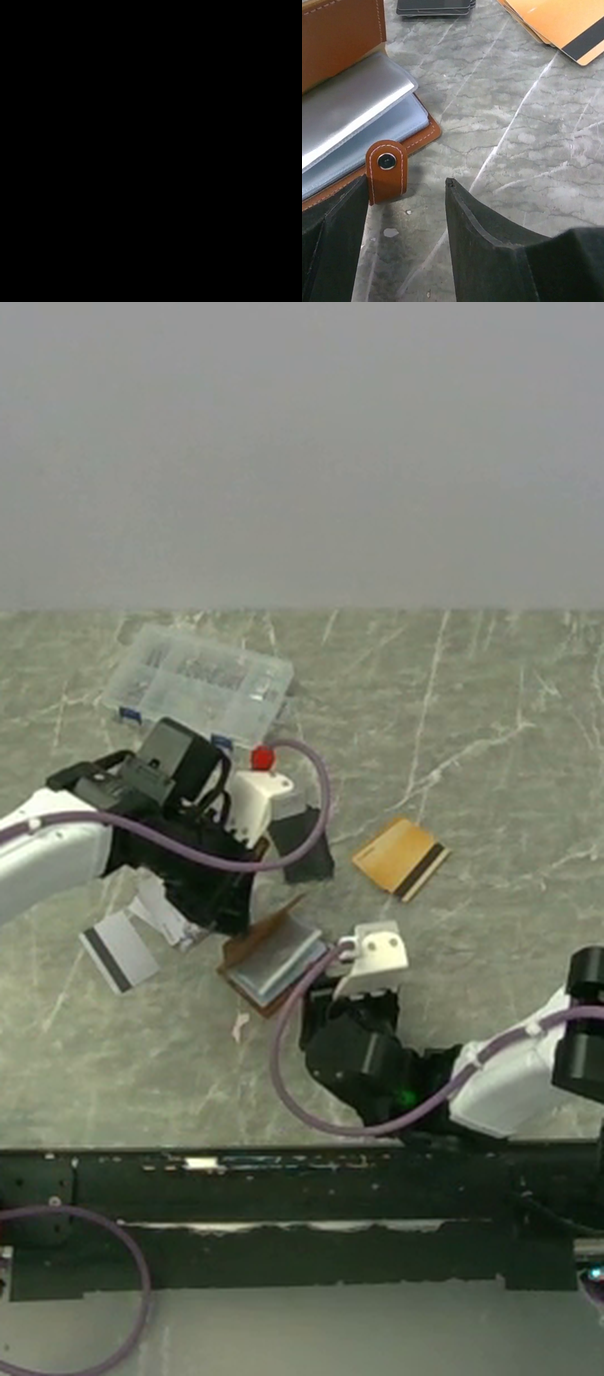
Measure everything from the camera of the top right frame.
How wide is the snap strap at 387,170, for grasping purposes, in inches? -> In reality, the snap strap at 387,170 is 0.9 inches wide.
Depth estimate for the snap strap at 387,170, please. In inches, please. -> The depth of the snap strap at 387,170 is 5.7 inches.
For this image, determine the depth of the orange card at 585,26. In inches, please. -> The camera sees the orange card at 585,26 at a depth of 7.1 inches.
